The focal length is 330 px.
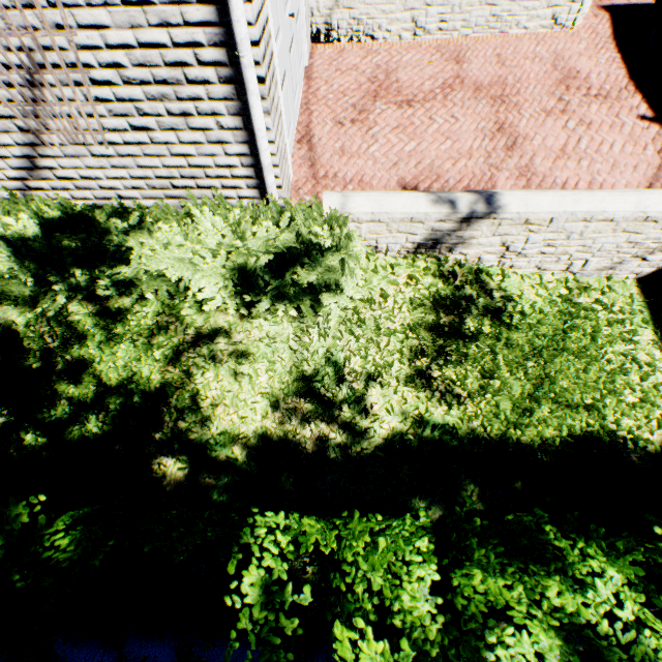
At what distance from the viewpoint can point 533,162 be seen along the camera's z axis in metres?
4.80

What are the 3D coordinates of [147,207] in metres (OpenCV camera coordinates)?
(-2.02, -1.36, 3.64)

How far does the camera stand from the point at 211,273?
3293 millimetres

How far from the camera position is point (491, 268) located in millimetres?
4219

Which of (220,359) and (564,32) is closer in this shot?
(220,359)

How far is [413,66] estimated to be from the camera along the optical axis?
6020mm

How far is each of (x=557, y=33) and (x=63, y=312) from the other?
30.2 ft

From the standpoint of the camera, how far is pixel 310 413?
352cm

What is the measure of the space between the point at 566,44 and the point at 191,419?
28.6ft

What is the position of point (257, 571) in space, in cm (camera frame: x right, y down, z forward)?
(-40, 130, 179)

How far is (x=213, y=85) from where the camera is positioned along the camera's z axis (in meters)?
2.64

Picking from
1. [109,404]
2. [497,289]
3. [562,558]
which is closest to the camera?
[562,558]

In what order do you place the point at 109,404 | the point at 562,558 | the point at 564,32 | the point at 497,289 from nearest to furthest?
the point at 562,558 → the point at 109,404 → the point at 497,289 → the point at 564,32

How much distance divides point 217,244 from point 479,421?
3181 millimetres

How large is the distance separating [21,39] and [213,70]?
135 cm

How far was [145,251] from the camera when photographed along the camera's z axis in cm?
317

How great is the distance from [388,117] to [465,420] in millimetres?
4861

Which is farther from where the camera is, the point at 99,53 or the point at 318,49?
the point at 318,49

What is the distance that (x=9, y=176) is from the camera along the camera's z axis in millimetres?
3354

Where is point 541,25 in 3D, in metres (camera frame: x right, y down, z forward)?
(3.85, -5.58, 6.05)

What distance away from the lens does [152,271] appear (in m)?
3.41

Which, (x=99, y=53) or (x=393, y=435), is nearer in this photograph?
(x=99, y=53)

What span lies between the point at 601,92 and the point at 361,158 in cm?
433
